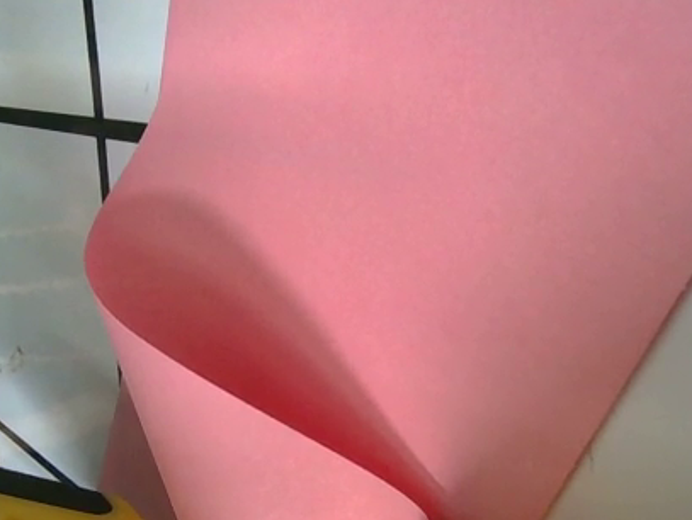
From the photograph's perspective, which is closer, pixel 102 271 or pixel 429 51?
pixel 429 51

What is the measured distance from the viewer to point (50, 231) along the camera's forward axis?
0.570 ft

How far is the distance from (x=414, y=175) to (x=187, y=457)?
67 millimetres

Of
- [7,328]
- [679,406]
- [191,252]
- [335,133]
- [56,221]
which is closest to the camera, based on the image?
[679,406]

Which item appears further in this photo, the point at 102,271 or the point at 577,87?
the point at 102,271

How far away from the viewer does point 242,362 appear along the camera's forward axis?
118 mm

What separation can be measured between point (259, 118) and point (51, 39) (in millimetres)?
72

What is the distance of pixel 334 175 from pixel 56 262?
103 millimetres

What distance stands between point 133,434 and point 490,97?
11.4 cm

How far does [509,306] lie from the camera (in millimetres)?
81

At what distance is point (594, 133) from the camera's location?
2.76 inches

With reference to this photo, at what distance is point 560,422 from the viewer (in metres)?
0.078

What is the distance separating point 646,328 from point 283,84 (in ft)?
0.209

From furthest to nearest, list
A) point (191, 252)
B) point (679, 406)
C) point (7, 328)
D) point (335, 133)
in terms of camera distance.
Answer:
point (7, 328) > point (191, 252) > point (335, 133) > point (679, 406)

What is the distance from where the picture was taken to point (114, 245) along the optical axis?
13.7cm

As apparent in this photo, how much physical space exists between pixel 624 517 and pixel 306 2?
80 millimetres

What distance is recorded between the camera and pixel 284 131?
4.15 inches

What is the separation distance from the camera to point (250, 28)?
0.108 m

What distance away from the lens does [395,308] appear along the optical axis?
0.308 ft

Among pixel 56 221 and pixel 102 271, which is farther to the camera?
pixel 56 221

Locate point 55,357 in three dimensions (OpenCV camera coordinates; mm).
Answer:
(-77, 26, 186)

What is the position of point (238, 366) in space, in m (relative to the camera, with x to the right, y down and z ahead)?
(-0.018, 0.019, 0.118)

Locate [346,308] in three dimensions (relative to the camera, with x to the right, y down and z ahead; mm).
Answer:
(0, 7, 101)
